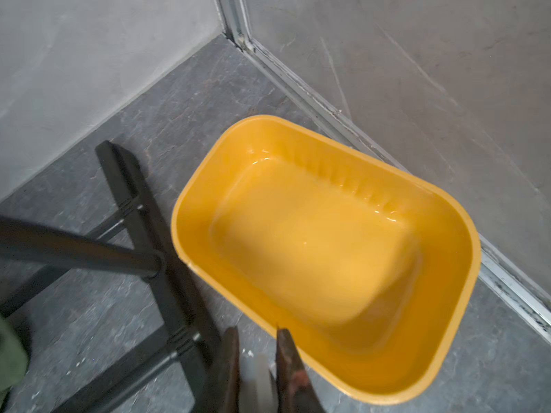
**Tell me the distance from the viewpoint to the spot at column 67, row 302. Write numbers in words.**
Twenty-eight centimetres.

**I need to know which is nearer the camera, the spot at column 41, row 383 or the spot at column 354, row 362.**
The spot at column 354, row 362.

**hey which is further back, the spot at column 518, row 199 or the spot at column 319, row 88**
The spot at column 319, row 88.

**Which is closest to the camera between the spot at column 212, row 136 and the spot at column 59, row 249?**
The spot at column 59, row 249.

**need distance the spot at column 41, row 383 to the spot at column 212, row 136
Write numbers in words.**
Thirty-five centimetres.

